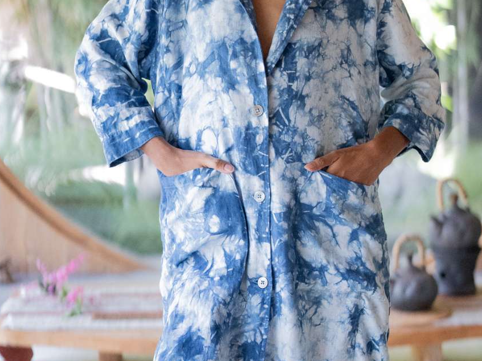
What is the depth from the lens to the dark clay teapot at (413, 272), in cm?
369.5
